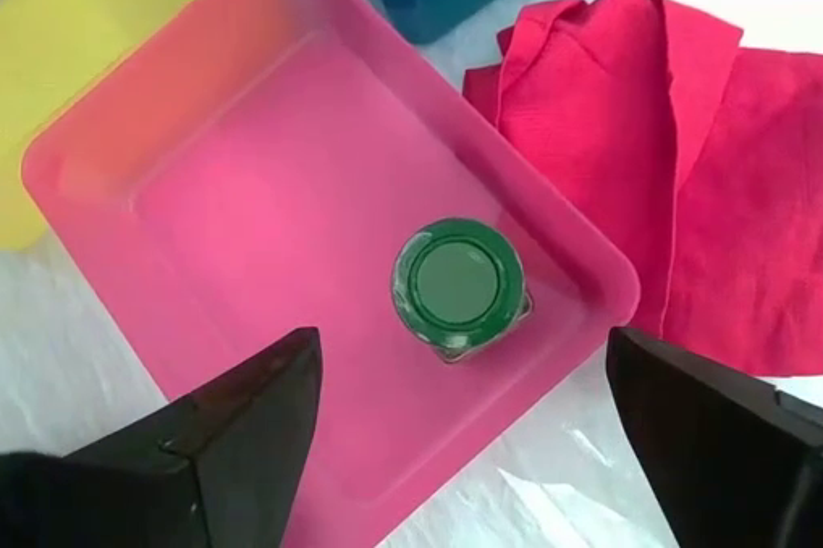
* **the pink plastic tray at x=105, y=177 lateral offset relative to the gripper:** left 19 cm
* **distance camera to the green round-lidded jar:** 17 cm
* **the pink plastic tray along-axis distance ahead of gripper:** 21 cm
